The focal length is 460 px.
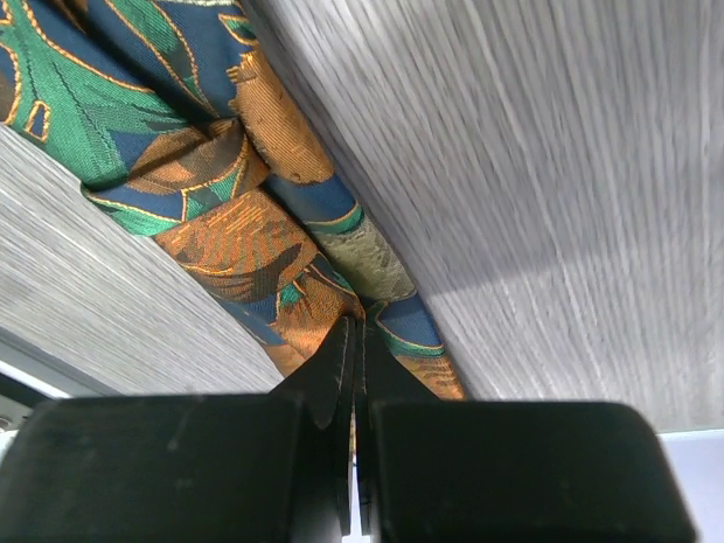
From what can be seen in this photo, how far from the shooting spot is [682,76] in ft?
0.30

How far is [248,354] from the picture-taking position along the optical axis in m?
0.20

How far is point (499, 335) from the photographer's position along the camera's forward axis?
165 millimetres

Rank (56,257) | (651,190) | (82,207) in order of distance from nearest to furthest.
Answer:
(651,190) → (82,207) → (56,257)

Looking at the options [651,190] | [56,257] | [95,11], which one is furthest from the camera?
[56,257]

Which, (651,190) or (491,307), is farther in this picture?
(491,307)

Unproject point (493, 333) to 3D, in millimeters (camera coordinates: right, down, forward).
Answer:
(47, 22, 164)

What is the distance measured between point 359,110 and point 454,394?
126mm

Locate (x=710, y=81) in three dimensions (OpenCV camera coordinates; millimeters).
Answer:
(70, -38, 90)

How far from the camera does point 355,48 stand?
93 millimetres

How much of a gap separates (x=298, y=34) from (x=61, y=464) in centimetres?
8.7

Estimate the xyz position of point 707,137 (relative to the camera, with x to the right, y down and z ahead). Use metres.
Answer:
(0.076, -0.030, 0.099)

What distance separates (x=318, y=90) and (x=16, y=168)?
93 millimetres

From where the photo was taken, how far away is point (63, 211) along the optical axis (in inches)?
5.54

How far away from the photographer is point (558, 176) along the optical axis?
0.365 feet

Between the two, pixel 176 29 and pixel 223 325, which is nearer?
pixel 176 29

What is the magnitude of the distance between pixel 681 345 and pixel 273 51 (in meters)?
0.16

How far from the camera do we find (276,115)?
0.328 feet

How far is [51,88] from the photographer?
0.301 ft

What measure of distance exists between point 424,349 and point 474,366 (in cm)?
3.1

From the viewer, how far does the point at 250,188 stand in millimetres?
111

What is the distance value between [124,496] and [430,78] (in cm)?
9.2
